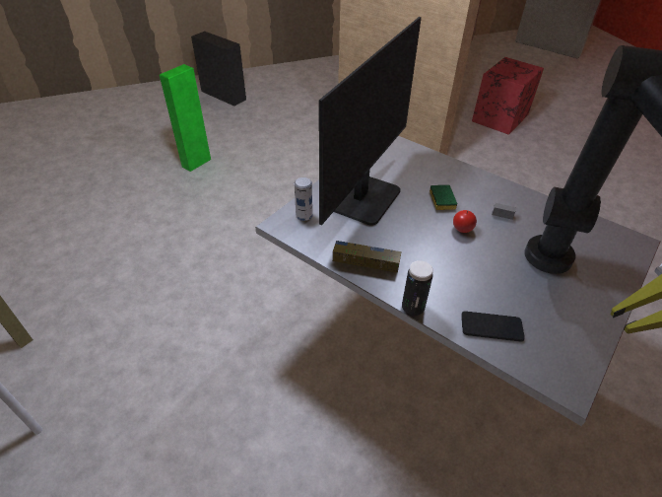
Give me the depth of the block located at x=503, y=211. No need to be exact. Roughly 5 feet from the viewpoint.
Which one's further back, the phone located at x=493, y=325 or the can located at x=303, y=198? The can, it's more distant.
Camera distance of the sponge located at x=443, y=197? No need to be exact. Approximately 5 feet.
Depth estimate for the surface at x=306, y=403, please. No need to be exact. 6 feet, roughly.
What's the distance to the surface at x=521, y=257 from the camera position? No need to be exact. 5 feet.
